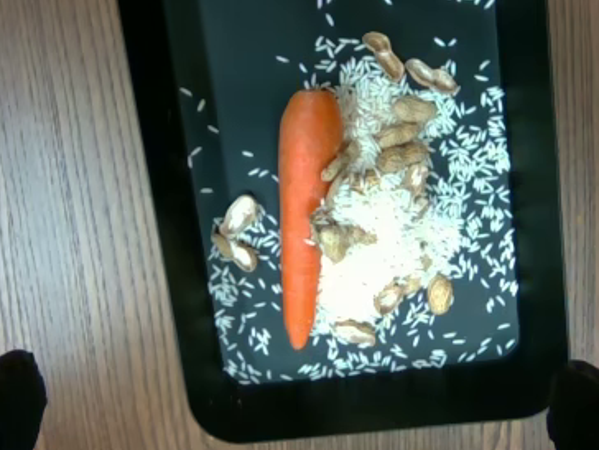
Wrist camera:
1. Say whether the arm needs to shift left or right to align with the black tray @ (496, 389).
right
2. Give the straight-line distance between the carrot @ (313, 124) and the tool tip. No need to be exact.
7 in
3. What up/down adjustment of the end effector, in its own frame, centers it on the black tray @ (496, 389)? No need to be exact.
6 in down
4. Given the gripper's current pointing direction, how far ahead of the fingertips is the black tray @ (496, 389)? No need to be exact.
6 in
